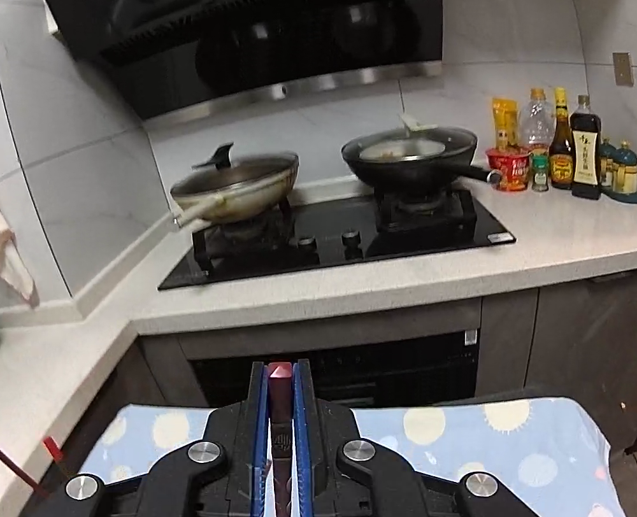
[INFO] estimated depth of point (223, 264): 859 mm.
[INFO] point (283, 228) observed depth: 959 mm.
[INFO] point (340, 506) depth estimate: 62 mm.
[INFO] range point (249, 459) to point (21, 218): 839 mm.
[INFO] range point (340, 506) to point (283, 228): 910 mm.
